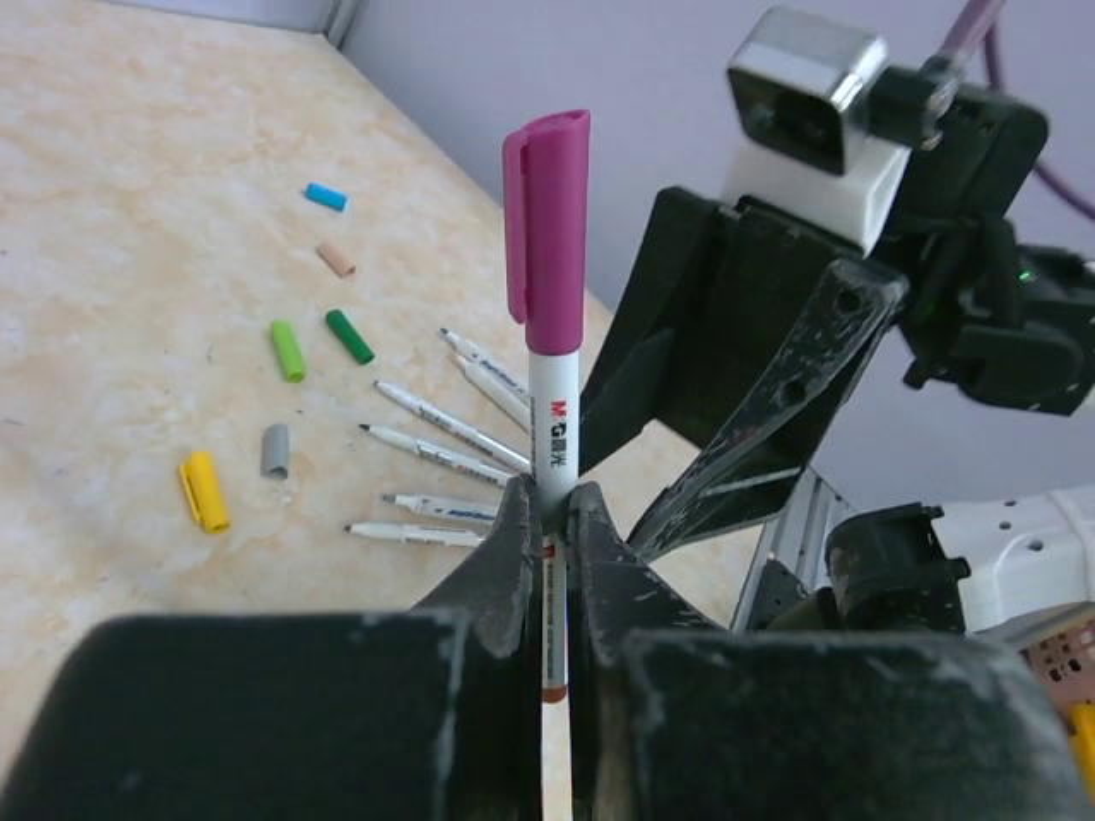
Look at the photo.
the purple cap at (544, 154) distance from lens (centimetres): 10.6
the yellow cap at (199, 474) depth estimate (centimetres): 31.8
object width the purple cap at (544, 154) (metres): 0.014
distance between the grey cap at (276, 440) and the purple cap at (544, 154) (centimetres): 29.7
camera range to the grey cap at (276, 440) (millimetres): 357
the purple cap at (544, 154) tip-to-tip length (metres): 0.040
